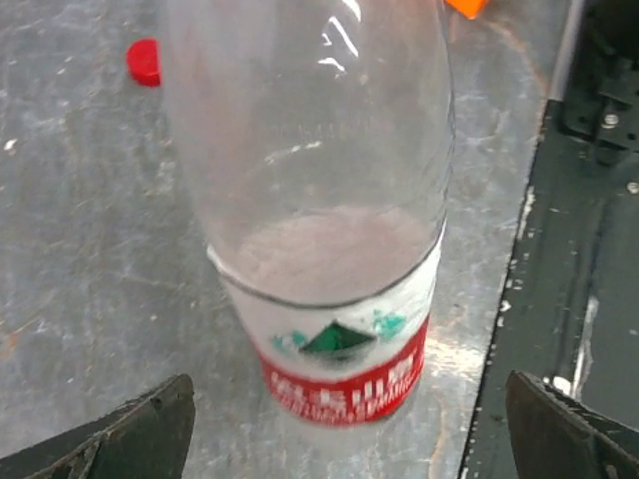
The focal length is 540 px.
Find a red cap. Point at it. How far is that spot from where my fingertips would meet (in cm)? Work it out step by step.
Where the fingertips would meet: at (349, 389), depth ≈ 14.9 cm
Red cap: at (142, 58), depth ≈ 37.5 cm
Forward = object depth − fingertip depth = 37.5 − 14.9 = 22.6 cm
Right of the fingertips ≈ -14.8 cm
Down from the fingertips ≈ -20.2 cm
Total distance = √(forward² + right² + down²) = √(22.6² + (-14.8)² + (-20.2)²) = 33.7 cm
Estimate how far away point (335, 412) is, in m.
0.177
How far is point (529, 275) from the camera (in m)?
0.383
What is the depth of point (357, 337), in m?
0.139
